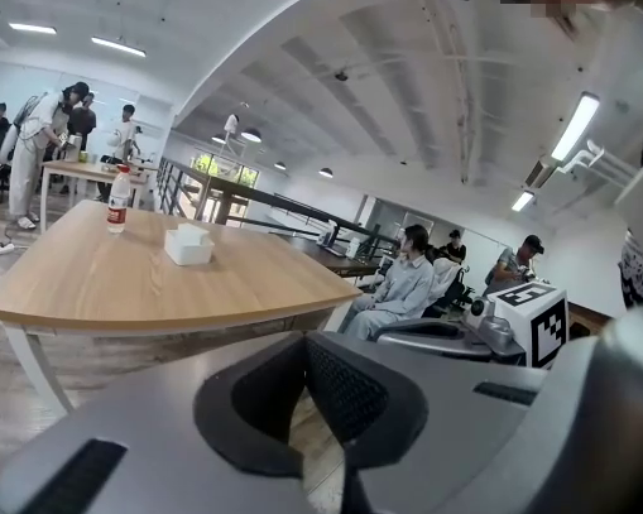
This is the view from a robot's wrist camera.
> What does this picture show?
A wide view past a dark gripper into a bright indoor workspace with furniture, a railing and several people in the background.
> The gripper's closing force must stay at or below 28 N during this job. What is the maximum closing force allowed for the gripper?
28 N
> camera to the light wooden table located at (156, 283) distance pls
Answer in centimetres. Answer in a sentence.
That's 36 centimeters.
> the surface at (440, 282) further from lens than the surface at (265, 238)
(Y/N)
Y
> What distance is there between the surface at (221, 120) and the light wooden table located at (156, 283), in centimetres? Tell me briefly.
Close to 707 centimeters.
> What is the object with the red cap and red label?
A bottle
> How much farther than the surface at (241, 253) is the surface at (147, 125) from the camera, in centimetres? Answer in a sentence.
It's 212 centimeters farther away.
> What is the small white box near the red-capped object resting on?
The light wooden table
